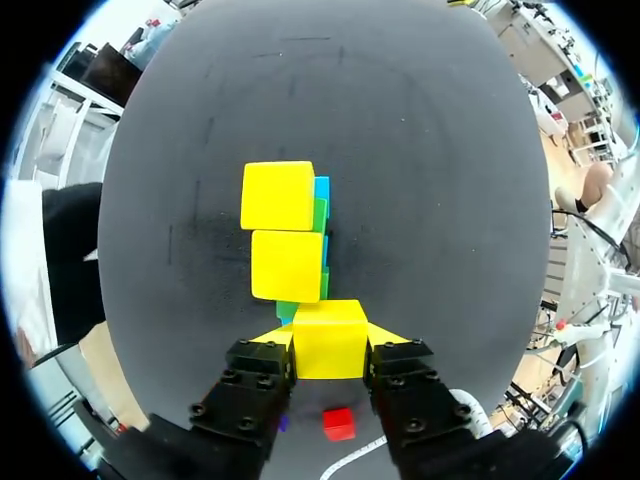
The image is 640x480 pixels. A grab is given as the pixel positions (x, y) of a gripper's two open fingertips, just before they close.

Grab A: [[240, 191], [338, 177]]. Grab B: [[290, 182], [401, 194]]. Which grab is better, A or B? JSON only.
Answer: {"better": "A", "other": "finger_hits_object"}

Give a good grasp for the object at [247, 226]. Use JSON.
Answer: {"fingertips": [[242, 235], [341, 228]]}

